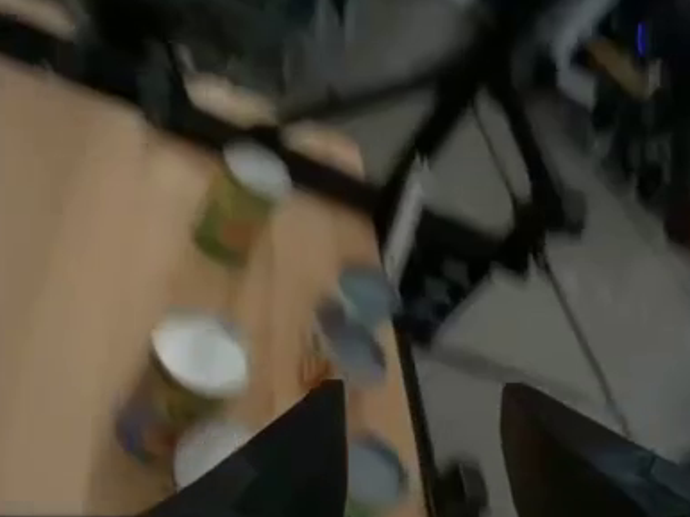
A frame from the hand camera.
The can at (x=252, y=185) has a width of 6.1 cm.
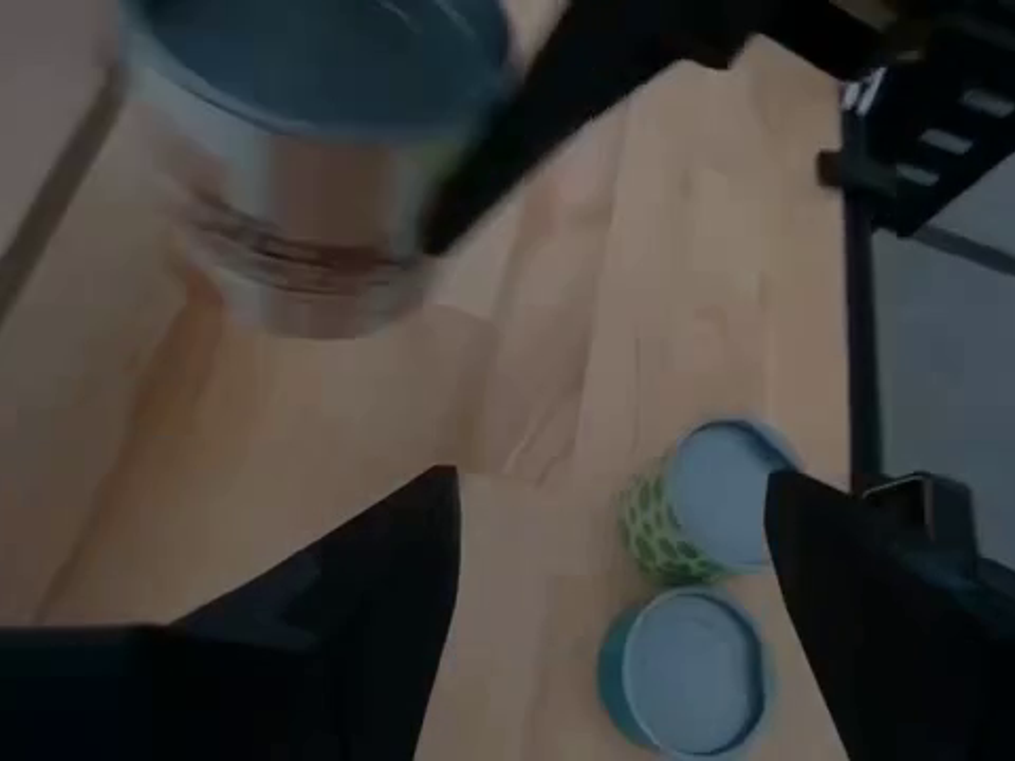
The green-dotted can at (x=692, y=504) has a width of 5.6 cm.
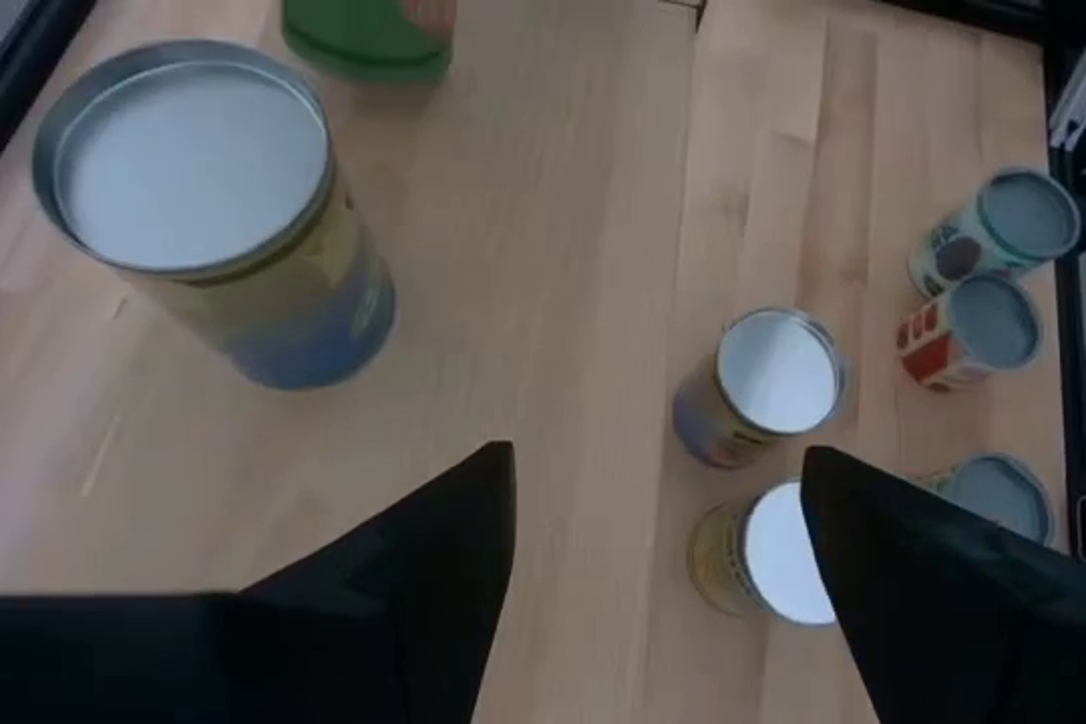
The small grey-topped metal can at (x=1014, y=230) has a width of 5.3 cm.
